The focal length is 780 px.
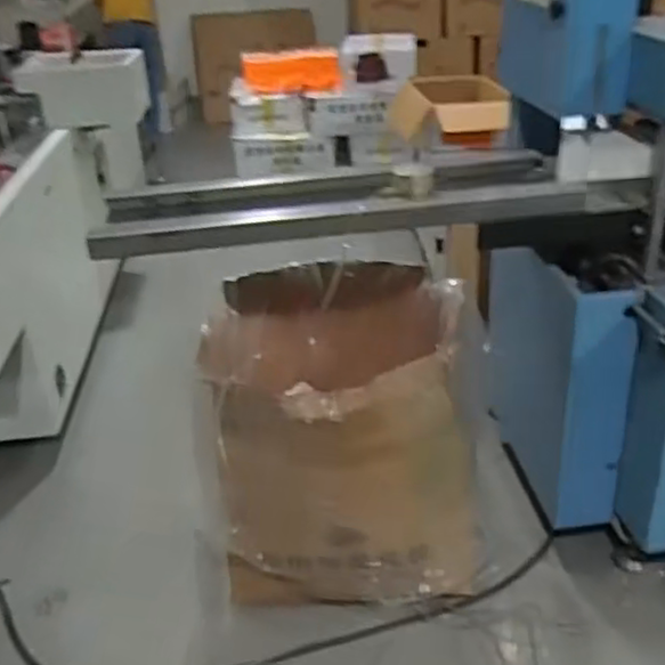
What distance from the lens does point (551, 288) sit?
1723 mm

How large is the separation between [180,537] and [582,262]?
1.132m

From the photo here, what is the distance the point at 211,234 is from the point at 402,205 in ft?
1.256

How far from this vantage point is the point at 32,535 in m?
2.271

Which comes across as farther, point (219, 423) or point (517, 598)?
point (517, 598)

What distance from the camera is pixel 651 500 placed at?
5.547ft

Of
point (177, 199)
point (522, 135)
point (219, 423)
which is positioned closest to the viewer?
point (219, 423)

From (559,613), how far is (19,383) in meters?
1.695

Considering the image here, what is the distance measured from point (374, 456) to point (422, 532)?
0.689 ft

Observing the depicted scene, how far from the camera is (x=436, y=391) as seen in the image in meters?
1.520

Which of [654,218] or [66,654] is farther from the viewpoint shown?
[66,654]

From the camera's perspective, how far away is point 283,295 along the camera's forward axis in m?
2.022

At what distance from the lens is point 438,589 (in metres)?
1.669

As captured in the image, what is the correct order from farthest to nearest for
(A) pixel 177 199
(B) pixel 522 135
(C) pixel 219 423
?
(B) pixel 522 135
(A) pixel 177 199
(C) pixel 219 423

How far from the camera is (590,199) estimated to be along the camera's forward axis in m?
1.628

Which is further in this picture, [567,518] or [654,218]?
[567,518]

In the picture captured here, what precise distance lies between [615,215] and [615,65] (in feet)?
0.999

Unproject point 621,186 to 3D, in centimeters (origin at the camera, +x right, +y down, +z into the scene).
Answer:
(60.6, -30.7, 162.2)

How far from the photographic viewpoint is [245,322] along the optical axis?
200.4 cm

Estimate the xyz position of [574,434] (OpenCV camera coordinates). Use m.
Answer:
(0.550, 0.231, 1.741)

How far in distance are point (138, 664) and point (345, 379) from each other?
0.844 metres

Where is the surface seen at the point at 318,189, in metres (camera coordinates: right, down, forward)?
(-0.031, -0.331, 1.833)

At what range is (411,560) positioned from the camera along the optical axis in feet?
5.571
